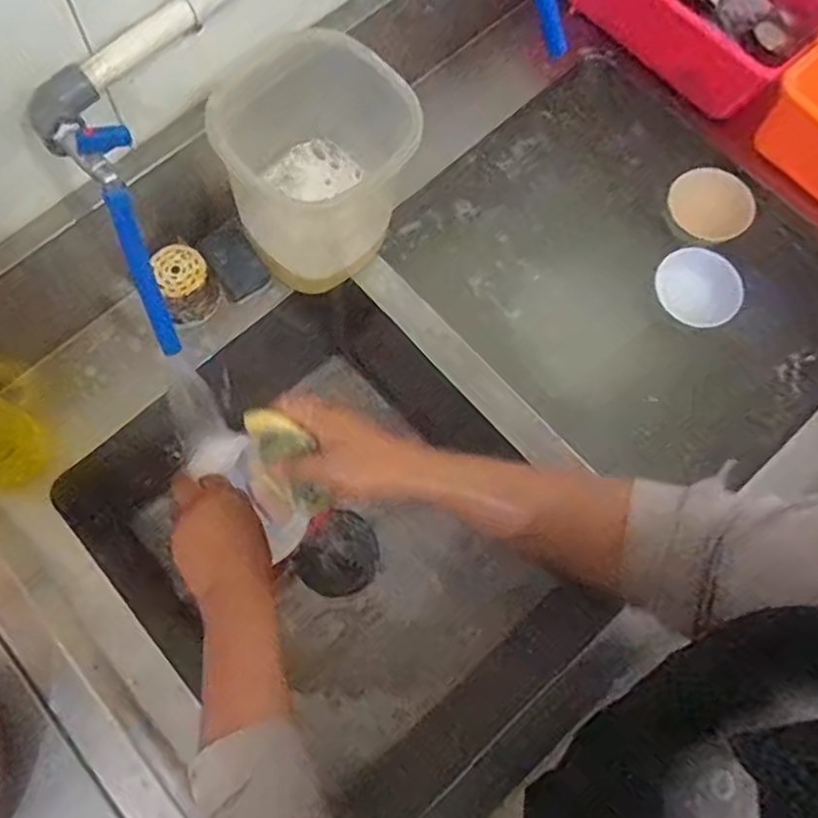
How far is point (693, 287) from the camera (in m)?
0.69
